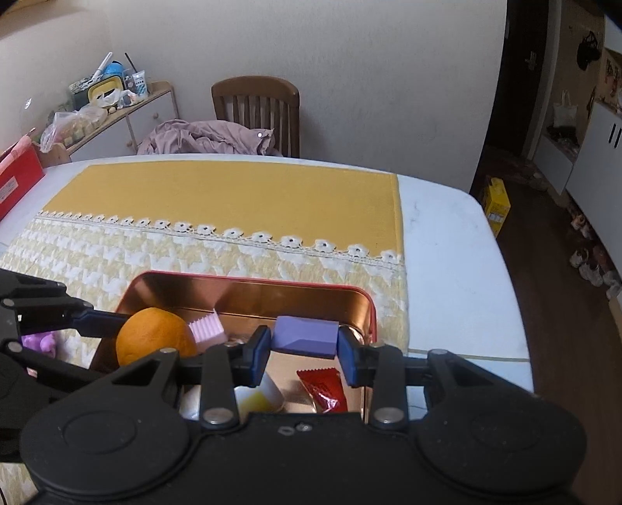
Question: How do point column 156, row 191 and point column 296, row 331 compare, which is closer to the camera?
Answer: The nearer one is point column 296, row 331.

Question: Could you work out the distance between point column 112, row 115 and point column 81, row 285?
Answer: 87.6 cm

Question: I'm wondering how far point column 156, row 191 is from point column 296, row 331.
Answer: They're about 37.7 cm apart.

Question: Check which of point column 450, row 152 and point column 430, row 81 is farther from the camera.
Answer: Probably point column 450, row 152.

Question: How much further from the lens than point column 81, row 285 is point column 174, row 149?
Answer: Around 58.1 cm, I think.

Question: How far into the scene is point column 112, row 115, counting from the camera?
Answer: Close to 77.8 cm.

